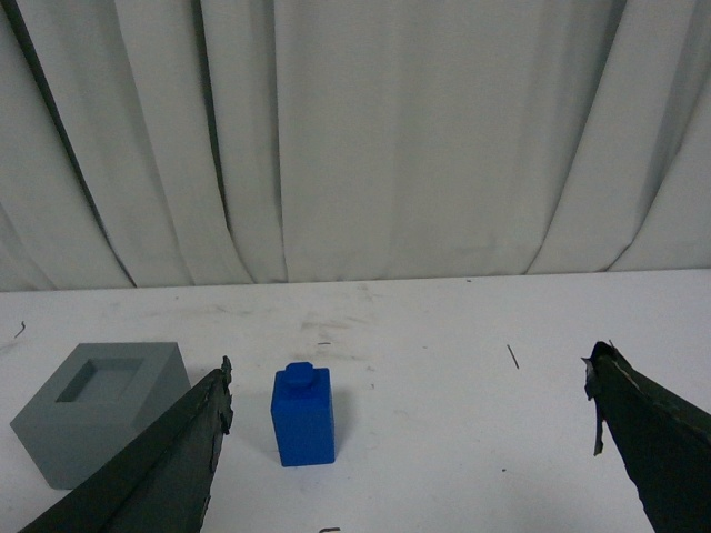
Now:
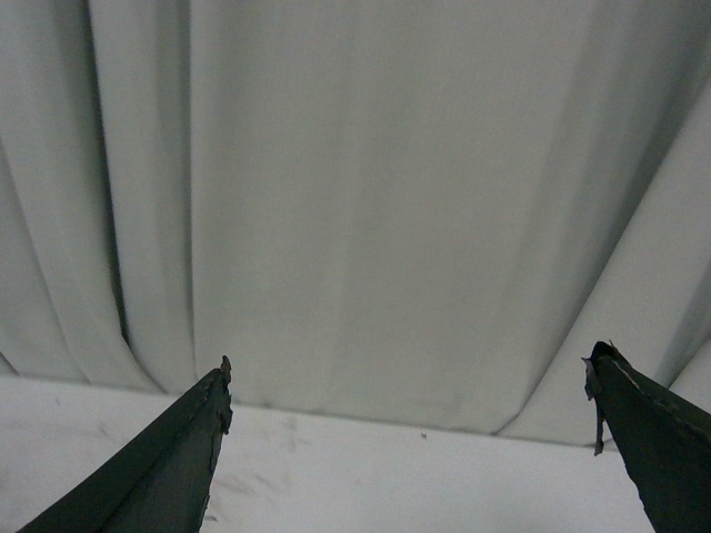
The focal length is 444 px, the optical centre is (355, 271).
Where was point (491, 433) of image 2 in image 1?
[522, 272]
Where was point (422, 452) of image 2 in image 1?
[471, 290]
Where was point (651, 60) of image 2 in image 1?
out of view
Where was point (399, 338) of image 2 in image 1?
[443, 192]
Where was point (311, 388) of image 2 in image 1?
[376, 252]
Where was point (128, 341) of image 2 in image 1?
[229, 234]
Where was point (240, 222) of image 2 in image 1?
[316, 109]
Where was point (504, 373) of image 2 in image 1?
[527, 211]
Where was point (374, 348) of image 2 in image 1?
[424, 204]
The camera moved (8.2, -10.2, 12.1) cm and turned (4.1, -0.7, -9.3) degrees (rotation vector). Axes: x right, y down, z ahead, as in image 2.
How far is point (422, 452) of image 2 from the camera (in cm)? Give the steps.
Match in image 1: (471, 290)
Lens distortion: small
Without the rotation = (471, 290) rotated by (-4.1, 0.7, 9.3) degrees = (470, 341)
Disparity in y = 341 − 452 = -111 px
Pixels from centre = 341 − 271 = 70 px
Depth = (focal length × move down − pixels from centre × move ahead) ÷ disparity = (444 × (-10.2) − 70 × 12.1) ÷ (-111) = (-4528.8 − 847) ÷ (-111) = -5375.8 ÷ (-111) = 48.4 cm
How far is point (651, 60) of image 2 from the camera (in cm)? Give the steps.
Match in image 1: out of view, so can't triangulate
Depth ≈ 28.8 cm
